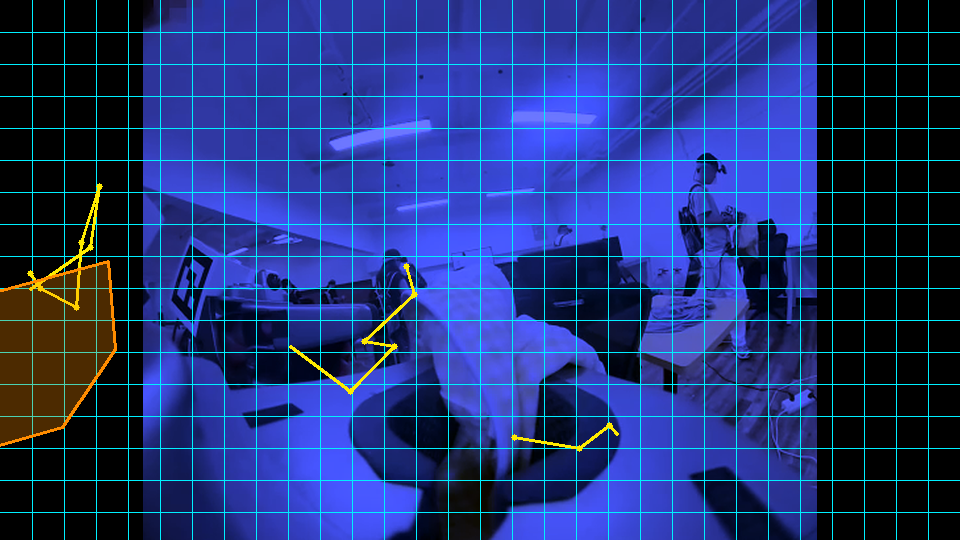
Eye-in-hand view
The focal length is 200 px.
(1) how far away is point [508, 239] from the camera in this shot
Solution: about 5.71 m
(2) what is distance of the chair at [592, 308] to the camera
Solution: about 0.58 m
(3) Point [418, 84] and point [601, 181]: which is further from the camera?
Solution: point [601, 181]
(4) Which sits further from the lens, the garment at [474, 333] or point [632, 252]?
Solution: point [632, 252]
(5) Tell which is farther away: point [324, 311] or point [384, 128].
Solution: point [384, 128]
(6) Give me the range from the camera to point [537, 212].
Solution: about 5.66 m
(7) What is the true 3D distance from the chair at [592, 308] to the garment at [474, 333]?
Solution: about 0.63 m
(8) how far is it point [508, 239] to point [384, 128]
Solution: about 4.36 m
